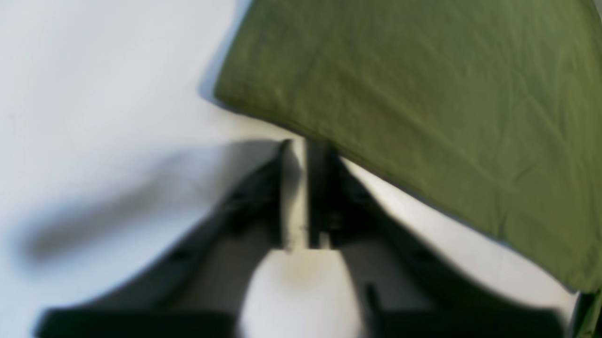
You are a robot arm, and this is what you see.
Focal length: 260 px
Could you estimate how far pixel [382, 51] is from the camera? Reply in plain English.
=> The camera sees pixel [382, 51] at a depth of 150 mm.
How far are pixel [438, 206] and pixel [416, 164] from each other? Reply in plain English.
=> The actual distance between pixel [438, 206] and pixel [416, 164] is close to 35 mm.
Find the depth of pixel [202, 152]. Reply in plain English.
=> The distance from the camera to pixel [202, 152] comes out to 102 mm.
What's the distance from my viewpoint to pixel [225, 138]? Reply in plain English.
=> Judging by eye, pixel [225, 138] is 106 mm from the camera.
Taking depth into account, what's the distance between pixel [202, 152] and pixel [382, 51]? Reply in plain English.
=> In the real scene, pixel [202, 152] and pixel [382, 51] are separated by 117 mm, point to point.
